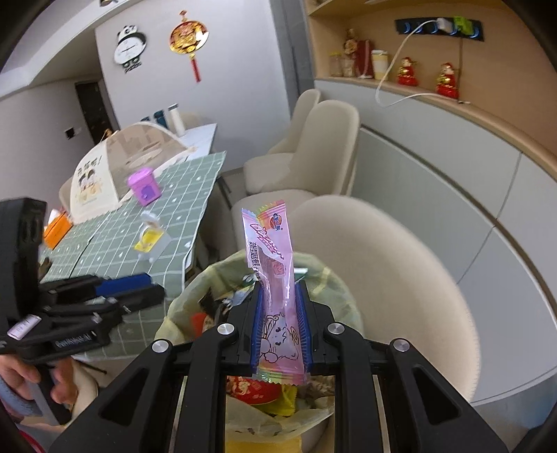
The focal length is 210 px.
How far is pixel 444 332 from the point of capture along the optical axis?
124 millimetres

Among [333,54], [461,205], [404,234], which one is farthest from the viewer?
[333,54]

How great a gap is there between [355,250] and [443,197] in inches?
19.03

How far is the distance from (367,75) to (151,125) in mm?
1155

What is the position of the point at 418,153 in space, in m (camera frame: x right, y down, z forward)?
(0.438, -0.253, 0.533)

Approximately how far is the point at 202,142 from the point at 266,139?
1393 mm

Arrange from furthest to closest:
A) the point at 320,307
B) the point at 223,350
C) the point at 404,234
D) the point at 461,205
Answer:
the point at 461,205, the point at 404,234, the point at 320,307, the point at 223,350

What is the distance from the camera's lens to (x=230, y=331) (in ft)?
0.249

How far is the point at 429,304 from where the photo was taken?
14.5cm

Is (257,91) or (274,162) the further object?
(257,91)

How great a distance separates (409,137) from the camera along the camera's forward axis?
0.550 meters

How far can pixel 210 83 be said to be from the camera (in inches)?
64.81

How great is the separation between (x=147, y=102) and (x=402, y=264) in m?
2.438

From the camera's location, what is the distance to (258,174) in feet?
4.163

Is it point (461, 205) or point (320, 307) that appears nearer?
point (320, 307)

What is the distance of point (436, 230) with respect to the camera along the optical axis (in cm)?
54.6

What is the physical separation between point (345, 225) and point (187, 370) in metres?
0.217

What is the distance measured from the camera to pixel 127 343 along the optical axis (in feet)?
0.987

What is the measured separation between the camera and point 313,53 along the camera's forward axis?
3.153 feet

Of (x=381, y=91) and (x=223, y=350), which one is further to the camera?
(x=381, y=91)

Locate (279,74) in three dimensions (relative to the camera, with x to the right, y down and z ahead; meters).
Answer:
(0.007, -1.589, 1.713)

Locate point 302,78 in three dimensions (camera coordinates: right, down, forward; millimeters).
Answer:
(180, -1179, 1320)

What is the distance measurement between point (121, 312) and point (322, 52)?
4.922ft
